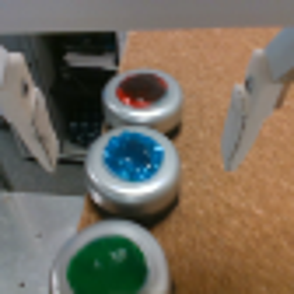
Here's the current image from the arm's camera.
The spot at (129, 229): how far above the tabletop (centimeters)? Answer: Its height is 3.6 cm.
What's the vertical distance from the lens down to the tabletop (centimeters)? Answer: The camera is at 23.3 cm.
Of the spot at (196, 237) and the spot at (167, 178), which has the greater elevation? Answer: The spot at (167, 178) is higher.
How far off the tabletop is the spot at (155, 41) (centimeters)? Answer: Its height is 0.0 cm.
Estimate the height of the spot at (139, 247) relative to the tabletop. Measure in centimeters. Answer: Its height is 3.6 cm.
